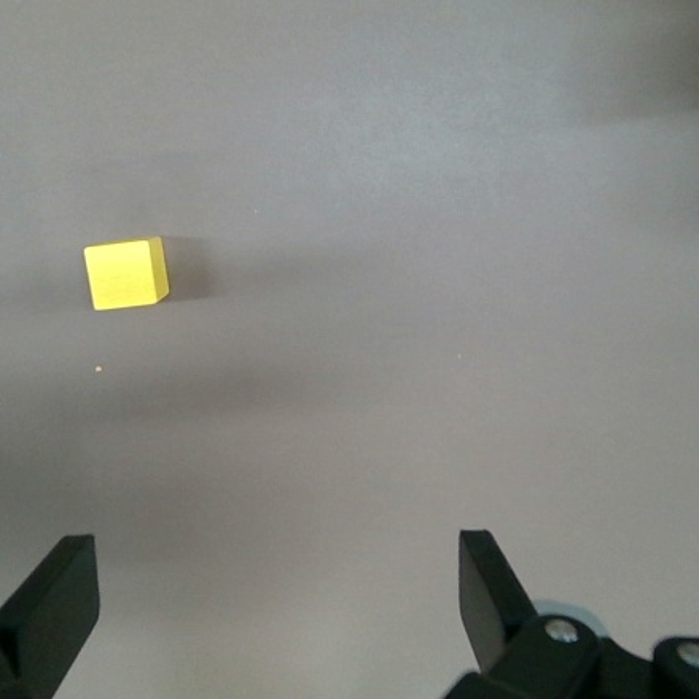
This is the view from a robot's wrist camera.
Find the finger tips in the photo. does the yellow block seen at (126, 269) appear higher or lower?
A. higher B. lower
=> A. higher
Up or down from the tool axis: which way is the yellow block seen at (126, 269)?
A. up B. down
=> A. up
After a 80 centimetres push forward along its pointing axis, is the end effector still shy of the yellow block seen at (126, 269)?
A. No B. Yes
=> A. No
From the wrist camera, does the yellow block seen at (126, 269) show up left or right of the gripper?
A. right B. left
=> B. left
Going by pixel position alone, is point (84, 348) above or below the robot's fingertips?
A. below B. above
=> B. above
